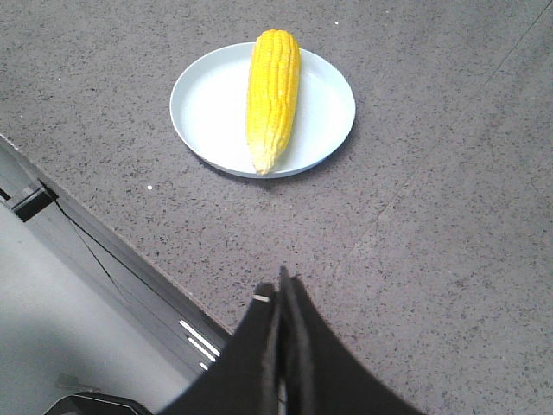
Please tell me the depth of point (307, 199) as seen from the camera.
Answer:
15.2 inches.
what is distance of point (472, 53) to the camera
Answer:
20.1 inches.
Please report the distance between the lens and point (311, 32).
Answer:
20.6 inches.
